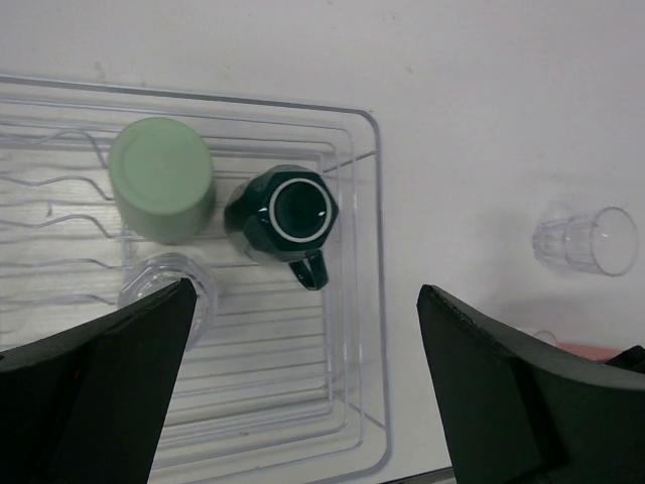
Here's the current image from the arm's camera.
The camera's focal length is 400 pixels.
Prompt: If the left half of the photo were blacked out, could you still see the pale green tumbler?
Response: No.

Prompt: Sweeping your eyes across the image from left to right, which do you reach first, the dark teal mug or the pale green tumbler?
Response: The pale green tumbler.

